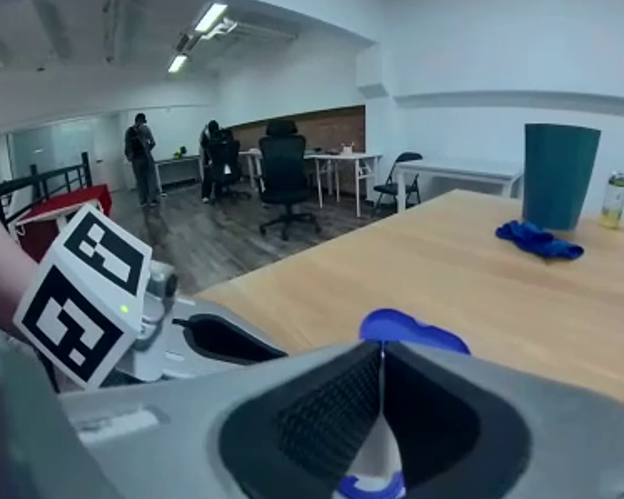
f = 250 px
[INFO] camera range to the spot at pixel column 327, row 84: 3.31 metres
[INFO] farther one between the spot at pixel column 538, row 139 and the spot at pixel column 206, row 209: the spot at pixel column 206, row 209
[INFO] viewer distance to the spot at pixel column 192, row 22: 3.33 metres
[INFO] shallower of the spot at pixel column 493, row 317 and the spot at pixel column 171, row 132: the spot at pixel column 493, row 317
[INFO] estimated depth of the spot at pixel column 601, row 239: 0.37 metres
